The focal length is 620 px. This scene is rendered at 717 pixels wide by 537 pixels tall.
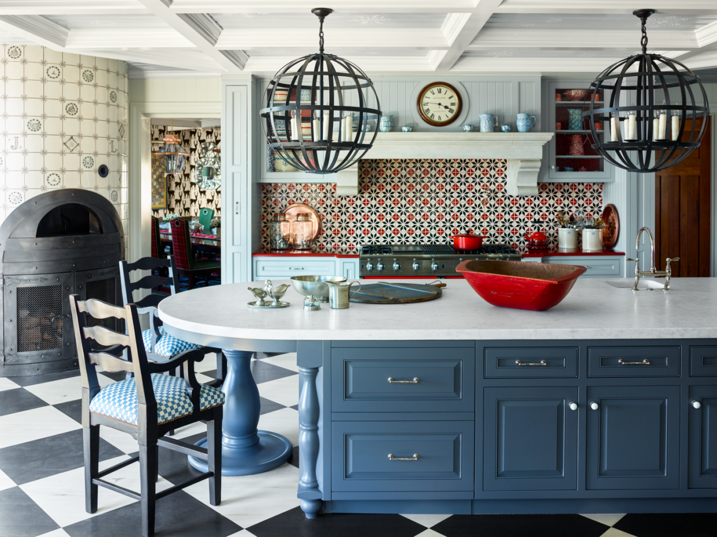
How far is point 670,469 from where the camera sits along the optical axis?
8.38 feet

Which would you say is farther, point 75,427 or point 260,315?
point 75,427

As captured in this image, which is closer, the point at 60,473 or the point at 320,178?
the point at 60,473

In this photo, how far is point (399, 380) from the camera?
250cm

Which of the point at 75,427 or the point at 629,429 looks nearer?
the point at 629,429

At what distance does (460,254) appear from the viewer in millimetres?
5391

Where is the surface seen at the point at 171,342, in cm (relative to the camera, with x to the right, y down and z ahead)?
(-102, 40, 339)

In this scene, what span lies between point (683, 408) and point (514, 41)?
9.58 feet

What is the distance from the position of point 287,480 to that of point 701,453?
1.81m

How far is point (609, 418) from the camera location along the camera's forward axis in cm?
253

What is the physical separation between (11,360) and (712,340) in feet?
15.4

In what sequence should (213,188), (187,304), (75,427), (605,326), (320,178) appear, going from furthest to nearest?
(213,188)
(320,178)
(75,427)
(187,304)
(605,326)

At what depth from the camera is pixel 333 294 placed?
2816mm

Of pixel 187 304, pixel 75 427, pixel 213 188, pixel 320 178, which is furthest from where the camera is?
pixel 213 188

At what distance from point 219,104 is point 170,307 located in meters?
3.69

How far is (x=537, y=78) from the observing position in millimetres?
5590

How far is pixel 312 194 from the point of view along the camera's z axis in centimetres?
607

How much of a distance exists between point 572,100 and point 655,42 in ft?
4.53

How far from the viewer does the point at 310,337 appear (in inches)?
95.0

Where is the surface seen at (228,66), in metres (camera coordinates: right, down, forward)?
(-1.08, -1.68, 5.18)

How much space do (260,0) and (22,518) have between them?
9.39 feet

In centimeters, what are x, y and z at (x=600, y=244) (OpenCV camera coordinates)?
(222, -22, 573)

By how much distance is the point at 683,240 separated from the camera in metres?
5.91
